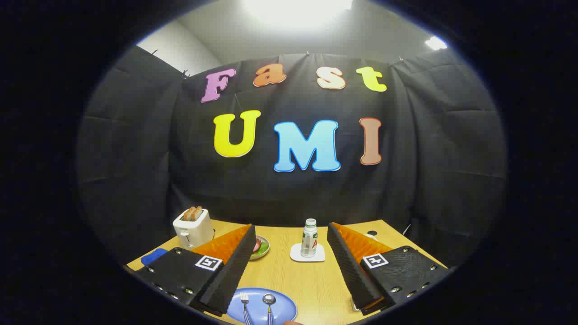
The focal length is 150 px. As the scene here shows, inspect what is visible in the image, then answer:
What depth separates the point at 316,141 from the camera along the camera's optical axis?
27.84 inches

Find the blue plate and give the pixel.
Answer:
(282, 303)

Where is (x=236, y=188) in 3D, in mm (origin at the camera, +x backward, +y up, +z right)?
(-775, -127, -310)

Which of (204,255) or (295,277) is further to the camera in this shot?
(295,277)

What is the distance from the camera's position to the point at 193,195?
811 mm

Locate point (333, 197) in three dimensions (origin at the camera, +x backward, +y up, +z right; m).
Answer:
(-0.740, -0.171, 0.217)

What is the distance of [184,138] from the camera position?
2.514ft

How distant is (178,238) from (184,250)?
0.75 meters

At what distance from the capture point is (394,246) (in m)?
0.44

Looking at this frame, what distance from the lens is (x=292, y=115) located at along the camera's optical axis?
701 millimetres

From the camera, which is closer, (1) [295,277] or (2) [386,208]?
(1) [295,277]

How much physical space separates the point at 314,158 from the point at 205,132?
65.6cm

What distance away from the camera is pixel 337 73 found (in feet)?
2.12

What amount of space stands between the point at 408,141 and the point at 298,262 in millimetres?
861

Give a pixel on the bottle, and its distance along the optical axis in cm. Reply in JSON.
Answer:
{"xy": [309, 238], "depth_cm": 46.6}

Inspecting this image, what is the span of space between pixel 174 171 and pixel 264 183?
2.280 feet

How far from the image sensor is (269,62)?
662 mm

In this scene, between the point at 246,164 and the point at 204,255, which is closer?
the point at 204,255

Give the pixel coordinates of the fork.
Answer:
(244, 301)

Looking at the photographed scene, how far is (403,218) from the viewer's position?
661 millimetres
